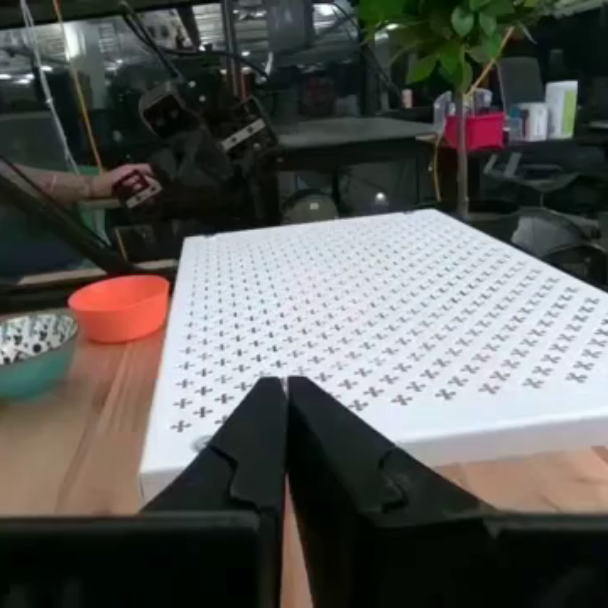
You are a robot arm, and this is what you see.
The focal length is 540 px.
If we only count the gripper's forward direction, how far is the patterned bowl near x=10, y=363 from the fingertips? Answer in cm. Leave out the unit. 32.8
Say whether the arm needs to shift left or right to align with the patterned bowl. left
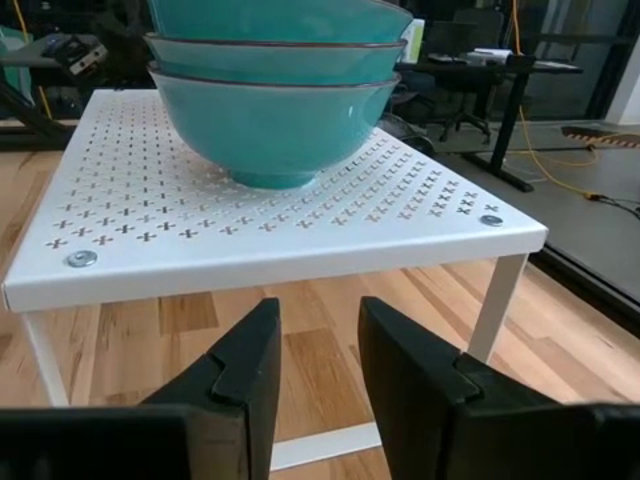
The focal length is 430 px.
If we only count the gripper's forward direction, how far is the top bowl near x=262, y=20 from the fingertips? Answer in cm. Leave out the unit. 7.5
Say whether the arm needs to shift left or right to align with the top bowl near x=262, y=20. left
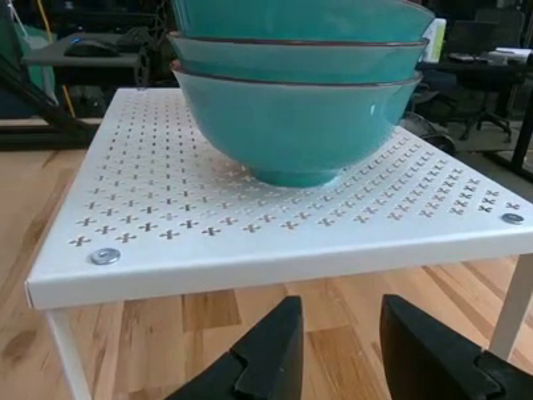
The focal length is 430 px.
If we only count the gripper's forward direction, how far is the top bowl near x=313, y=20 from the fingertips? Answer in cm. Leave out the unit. 7.4
